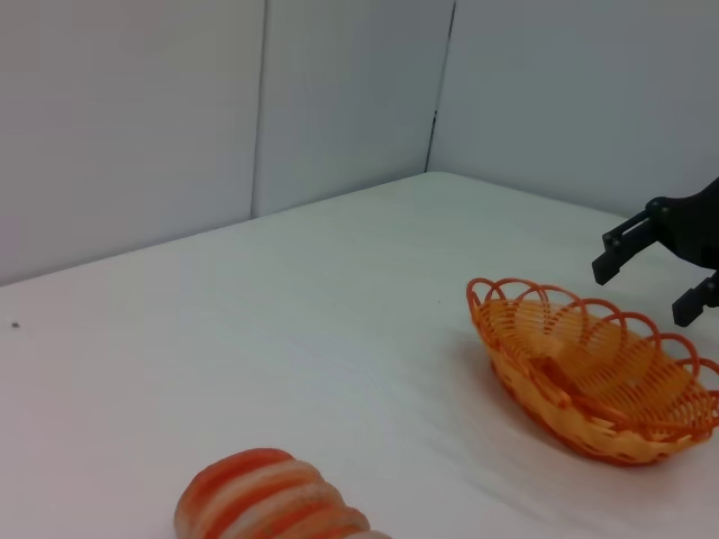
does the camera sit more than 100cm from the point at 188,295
no
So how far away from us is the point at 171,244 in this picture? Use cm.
59.0
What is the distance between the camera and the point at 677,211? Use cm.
46.9
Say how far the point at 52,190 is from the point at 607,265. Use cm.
40.5
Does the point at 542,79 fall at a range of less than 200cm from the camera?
yes
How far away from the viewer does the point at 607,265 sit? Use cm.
51.7
